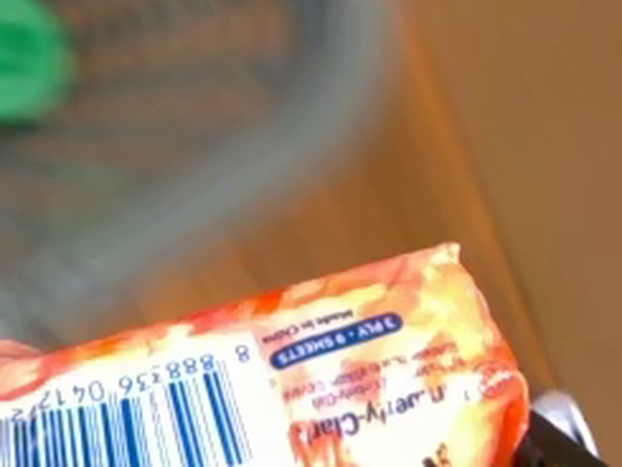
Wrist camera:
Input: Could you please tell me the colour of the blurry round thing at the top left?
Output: Bright green
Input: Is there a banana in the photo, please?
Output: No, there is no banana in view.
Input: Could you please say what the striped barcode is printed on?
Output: On the tissue packet
Input: In terms of distance from the camera, does the black barcode at (x=120, y=442) exceed pixel (x=316, y=102)? (yes/no)
Output: No.
Input: Depth-wise, how much farther is pixel (x=79, y=252) than the orange-pink packet at (x=191, y=455)?
Output: Pixel (x=79, y=252) is 167 millimeters farther back.
Input: Work out which of pixel (x=308, y=265) and pixel (x=234, y=209) is closer to the camera.
Output: Pixel (x=234, y=209), it seems.
Input: Pixel (x=105, y=293): more than 300 millimeters from the lens or not? (yes/no)
Output: No.
